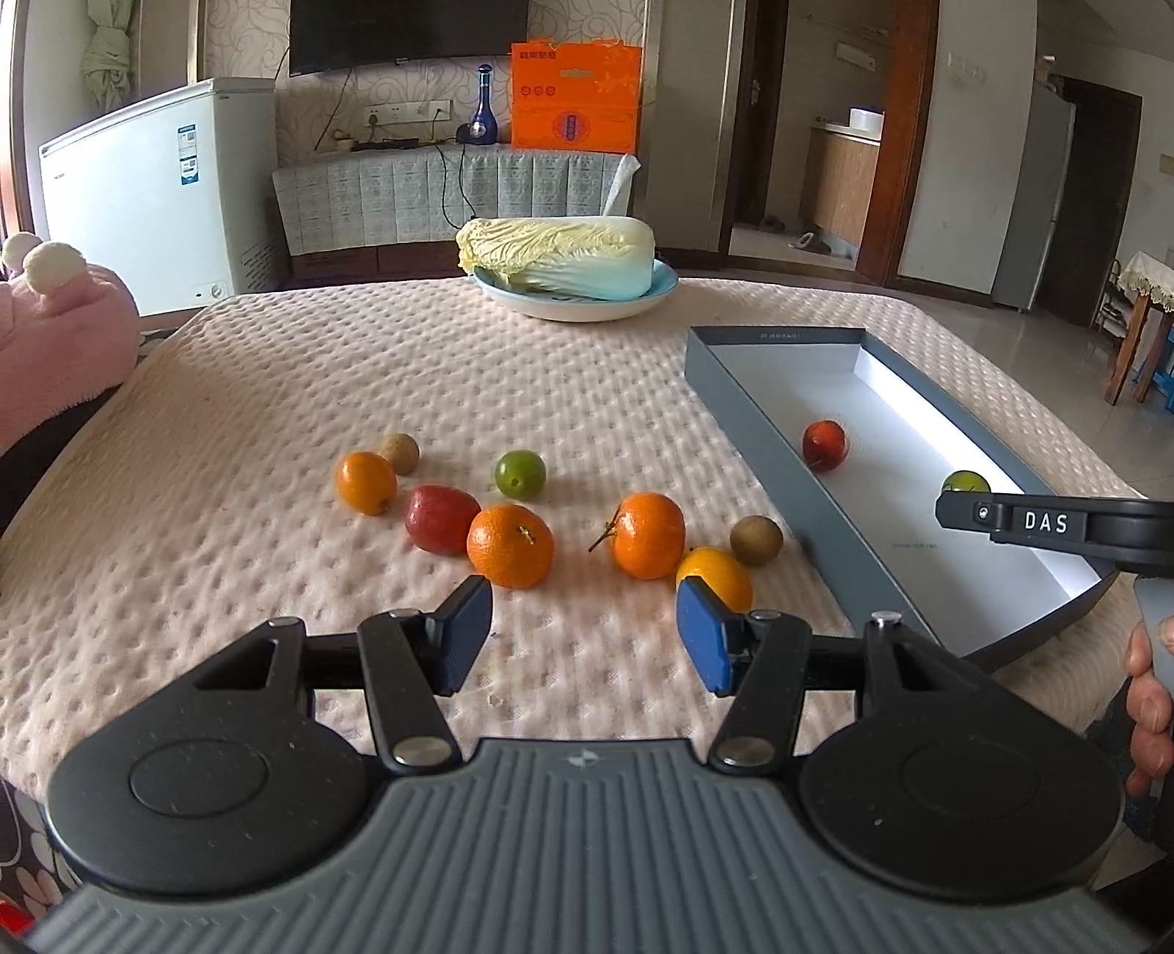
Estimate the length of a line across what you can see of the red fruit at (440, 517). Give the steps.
True size ≈ 3.2 cm
Edges: (429, 552), (450, 487)
Size in pixels = √((450 - 429)² + (552 - 487)²) = 68 px
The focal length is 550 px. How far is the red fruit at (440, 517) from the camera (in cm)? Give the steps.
Depth = focal length × true size / size in pixels = 550 × 3.2 / 68 = 25.9 cm
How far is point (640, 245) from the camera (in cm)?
48.6
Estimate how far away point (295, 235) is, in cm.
158.5
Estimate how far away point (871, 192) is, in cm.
233.5
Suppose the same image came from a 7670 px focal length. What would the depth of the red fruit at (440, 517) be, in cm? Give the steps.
Depth = focal length × true size / size in pixels = 7670 × 3.2 / 68 = 360.9 cm
